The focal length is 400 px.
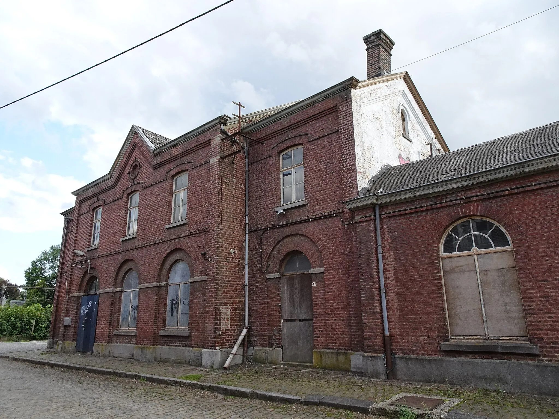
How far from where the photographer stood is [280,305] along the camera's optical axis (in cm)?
1166

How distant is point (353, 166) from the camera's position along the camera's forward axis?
1062 cm

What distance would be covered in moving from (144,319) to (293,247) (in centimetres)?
637

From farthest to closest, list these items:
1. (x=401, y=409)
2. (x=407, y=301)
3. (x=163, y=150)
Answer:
1. (x=163, y=150)
2. (x=407, y=301)
3. (x=401, y=409)

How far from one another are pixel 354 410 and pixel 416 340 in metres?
2.80

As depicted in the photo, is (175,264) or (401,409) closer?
(401,409)

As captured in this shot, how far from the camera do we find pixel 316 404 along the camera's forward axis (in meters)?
6.96

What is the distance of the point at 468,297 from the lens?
27.0ft

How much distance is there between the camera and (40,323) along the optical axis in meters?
30.2

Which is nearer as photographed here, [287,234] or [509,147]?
[509,147]

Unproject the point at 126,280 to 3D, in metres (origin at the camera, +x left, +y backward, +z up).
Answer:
(6.10, -15.88, -2.85)

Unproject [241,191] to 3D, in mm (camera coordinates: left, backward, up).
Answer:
(1268, -13422, 604)

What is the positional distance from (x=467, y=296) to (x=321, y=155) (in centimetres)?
543

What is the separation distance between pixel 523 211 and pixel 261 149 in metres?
8.08

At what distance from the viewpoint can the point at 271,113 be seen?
15.1m

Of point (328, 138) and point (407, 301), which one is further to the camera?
point (328, 138)

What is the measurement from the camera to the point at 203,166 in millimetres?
13609

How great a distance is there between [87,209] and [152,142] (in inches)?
227

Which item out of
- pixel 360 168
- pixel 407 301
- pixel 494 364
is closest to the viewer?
pixel 494 364

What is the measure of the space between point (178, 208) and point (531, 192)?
10.8 m

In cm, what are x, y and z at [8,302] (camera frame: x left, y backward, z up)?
(3661, -5375, -1257)

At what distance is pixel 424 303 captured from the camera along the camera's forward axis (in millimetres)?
8688

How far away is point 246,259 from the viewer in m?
12.7
